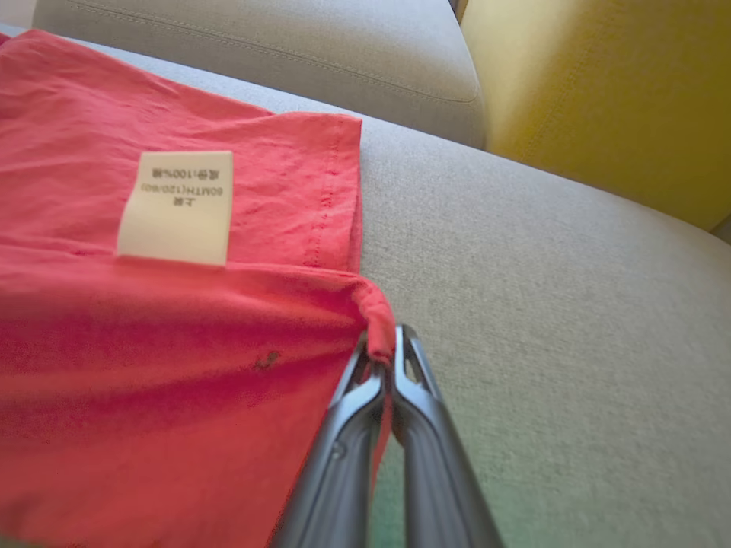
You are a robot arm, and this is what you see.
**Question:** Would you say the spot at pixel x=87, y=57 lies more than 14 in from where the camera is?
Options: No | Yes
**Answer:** No

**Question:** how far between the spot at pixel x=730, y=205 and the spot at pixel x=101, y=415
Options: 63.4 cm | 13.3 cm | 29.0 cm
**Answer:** 63.4 cm

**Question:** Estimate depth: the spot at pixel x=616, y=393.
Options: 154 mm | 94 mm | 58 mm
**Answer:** 154 mm

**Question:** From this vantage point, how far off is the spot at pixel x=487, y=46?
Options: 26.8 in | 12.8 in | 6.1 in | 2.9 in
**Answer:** 26.8 in

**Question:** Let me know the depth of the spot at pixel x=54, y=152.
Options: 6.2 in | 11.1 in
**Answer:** 6.2 in

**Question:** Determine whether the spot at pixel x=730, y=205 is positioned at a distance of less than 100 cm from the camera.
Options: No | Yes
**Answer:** Yes

